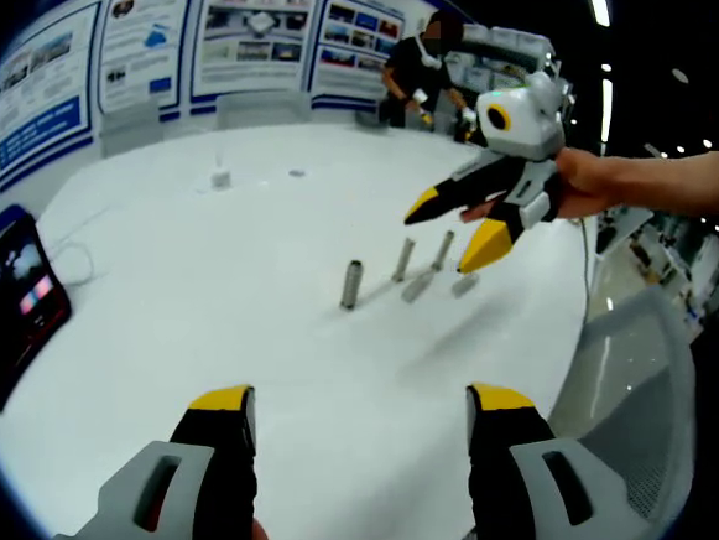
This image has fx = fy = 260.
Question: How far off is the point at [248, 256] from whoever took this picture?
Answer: roughly 0.303 m

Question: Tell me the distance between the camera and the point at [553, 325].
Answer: roughly 0.300 m

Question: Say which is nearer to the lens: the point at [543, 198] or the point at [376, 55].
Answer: the point at [543, 198]

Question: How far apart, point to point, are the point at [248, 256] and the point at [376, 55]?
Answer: roughly 2.659 m

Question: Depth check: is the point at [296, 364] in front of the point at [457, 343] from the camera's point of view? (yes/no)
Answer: yes

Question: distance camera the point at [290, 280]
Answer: roughly 0.286 m

